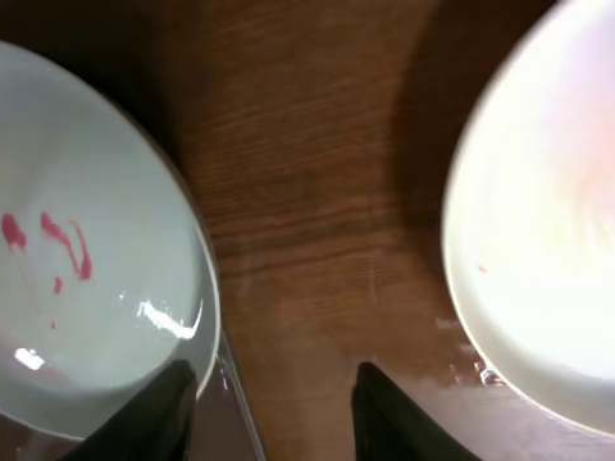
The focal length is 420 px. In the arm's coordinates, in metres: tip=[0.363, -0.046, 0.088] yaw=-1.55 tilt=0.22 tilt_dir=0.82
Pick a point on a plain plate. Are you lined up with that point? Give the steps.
Plain plate: at (582, 218)
Where the gripper would land: (306, 249)
Offset right in the picture ≈ 0.109 m
Offset up in the picture ≈ 0.020 m
Picture right, in the arm's axes = (cos(yaw), sin(yaw)) = (cos(-1.55), sin(-1.55)) = (0.021, -1.000)
Picture up, in the arm's axes = (-sin(yaw), cos(yaw)) = (1.000, 0.021)
Move = offset right × picture right + offset up × picture up = 0.109 × (0.021, -1.000) + 0.020 × (1.000, 0.021) = (0.022, -0.109) m
New position = tip + move = (0.363, -0.046) + (0.022, -0.109) = (0.385, -0.155) m
Length of the move = √(0.022² + (-0.109)²) = 0.111 m
Lined up (within 0.02 m)? 0.111 ≥ 0.02, so no
